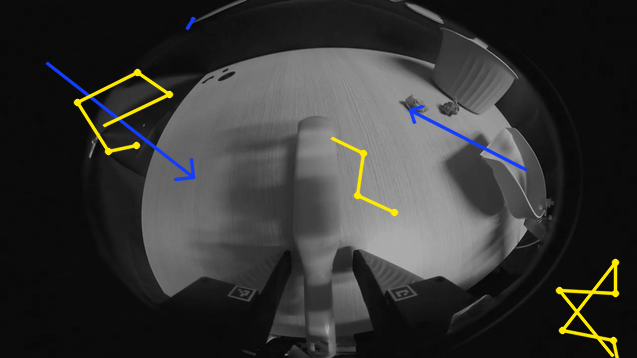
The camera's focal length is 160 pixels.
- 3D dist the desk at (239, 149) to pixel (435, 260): 0.294 m
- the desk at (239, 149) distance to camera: 0.182 m
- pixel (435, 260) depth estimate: 0.131 m
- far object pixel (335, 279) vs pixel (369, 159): pixel (369, 159)
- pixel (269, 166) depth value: 0.173 m
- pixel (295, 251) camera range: 0.142 m
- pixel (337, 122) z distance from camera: 0.192 m
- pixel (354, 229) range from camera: 0.149 m
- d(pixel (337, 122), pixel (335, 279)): 0.208 m
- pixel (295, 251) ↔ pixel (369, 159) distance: 0.137 m
